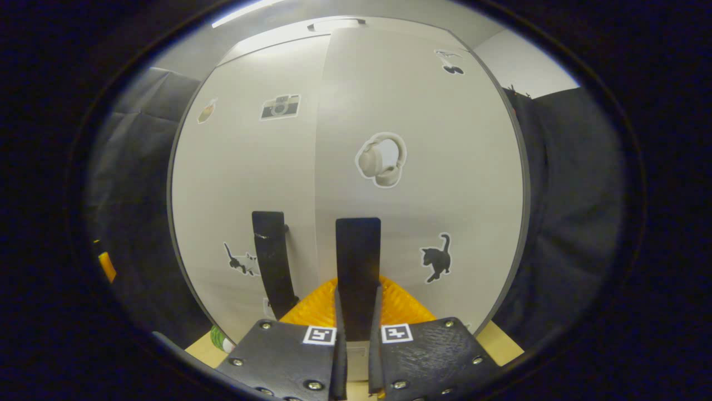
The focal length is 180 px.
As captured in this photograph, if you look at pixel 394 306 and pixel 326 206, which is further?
pixel 326 206

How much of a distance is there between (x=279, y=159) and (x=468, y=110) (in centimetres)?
22.4

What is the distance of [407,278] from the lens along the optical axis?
161mm

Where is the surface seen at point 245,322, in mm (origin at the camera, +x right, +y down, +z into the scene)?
(-171, 203, 174)

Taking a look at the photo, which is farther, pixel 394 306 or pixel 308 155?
pixel 308 155

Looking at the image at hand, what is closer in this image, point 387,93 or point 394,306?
point 394,306

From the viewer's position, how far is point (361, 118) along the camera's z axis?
0.502 ft

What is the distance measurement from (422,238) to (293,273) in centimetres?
13.7

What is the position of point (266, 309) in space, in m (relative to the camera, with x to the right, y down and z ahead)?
(-0.118, 0.154, 0.171)

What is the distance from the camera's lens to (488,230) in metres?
0.159

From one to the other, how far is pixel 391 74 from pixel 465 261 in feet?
0.832

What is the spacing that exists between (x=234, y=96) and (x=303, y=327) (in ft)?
0.988

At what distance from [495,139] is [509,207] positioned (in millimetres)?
95

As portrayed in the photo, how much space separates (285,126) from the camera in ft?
0.541

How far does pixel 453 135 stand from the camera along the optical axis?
15.4 cm

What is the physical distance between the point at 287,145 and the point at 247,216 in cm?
9.7

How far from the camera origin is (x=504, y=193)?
0.516 feet

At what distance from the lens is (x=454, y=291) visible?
0.163 metres

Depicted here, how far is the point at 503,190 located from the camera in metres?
0.157

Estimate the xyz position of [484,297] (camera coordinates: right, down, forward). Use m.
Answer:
(0.172, 0.142, 0.164)

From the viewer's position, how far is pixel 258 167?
0.166m
